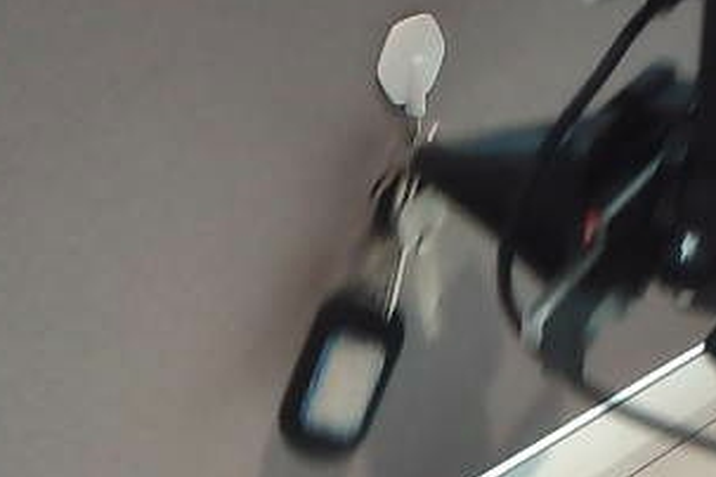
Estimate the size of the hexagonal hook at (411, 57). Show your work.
Actual size ≈ 3.2 cm
Edges: (397, 108), (423, 15)
Size in pixels = √((423 - 397)² + (108 - 15)²) = 97 px
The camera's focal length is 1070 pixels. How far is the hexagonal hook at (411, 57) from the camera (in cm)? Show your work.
Distance = focal length × actual size / size in pixels = 1070 × 3.2 / 97 = 35.3 cm
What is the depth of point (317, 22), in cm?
34.5
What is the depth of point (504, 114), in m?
0.427
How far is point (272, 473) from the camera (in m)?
0.435
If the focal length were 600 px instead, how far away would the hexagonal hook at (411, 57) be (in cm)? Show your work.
Distance = focal length × actual size / size in pixels = 600 × 3.2 / 97 = 19.8 cm
